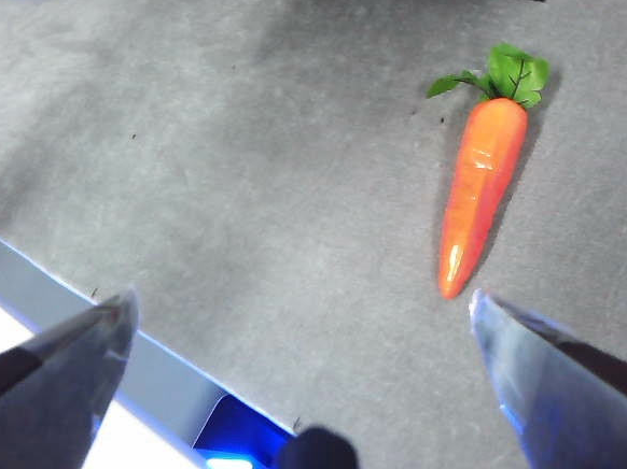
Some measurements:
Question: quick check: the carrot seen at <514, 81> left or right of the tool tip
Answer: It's right for the carrot seen at <514, 81>.

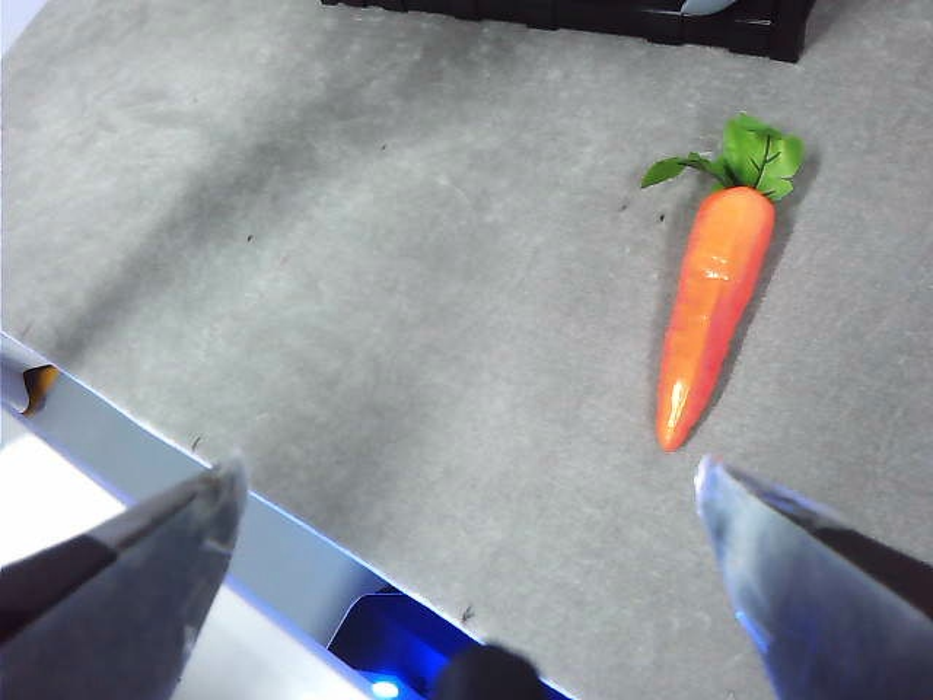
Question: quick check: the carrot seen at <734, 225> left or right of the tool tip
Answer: It's right for the carrot seen at <734, 225>.

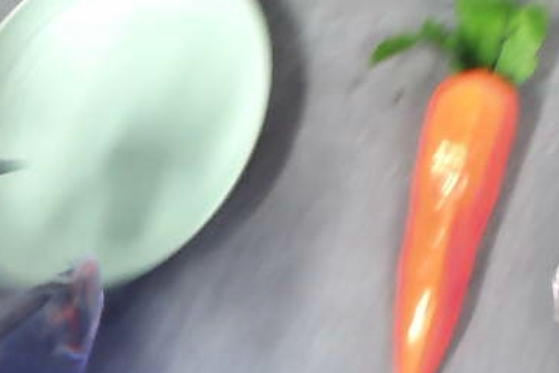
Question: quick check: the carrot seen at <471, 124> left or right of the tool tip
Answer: It's right for the carrot seen at <471, 124>.

